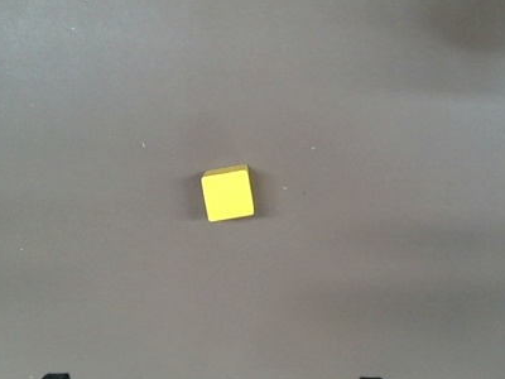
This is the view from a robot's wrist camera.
The span of the yellow block from edge to edge is 0.048 m.
The depth at the yellow block is 0.515 m.
